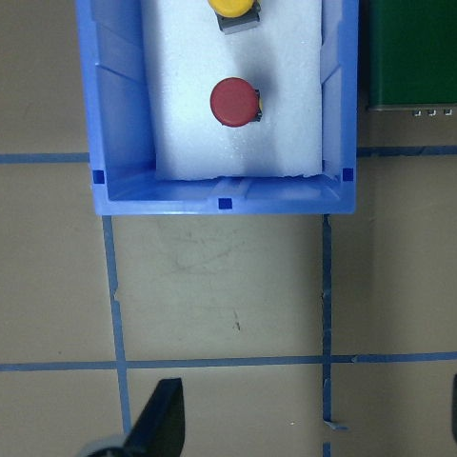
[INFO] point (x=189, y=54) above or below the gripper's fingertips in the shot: above
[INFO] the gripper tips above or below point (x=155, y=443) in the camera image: above
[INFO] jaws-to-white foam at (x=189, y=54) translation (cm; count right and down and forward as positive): (-10.0, -19.3, 27.9)
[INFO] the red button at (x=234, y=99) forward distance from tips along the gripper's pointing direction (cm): 20.8
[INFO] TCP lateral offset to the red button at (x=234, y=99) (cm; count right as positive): -5.1
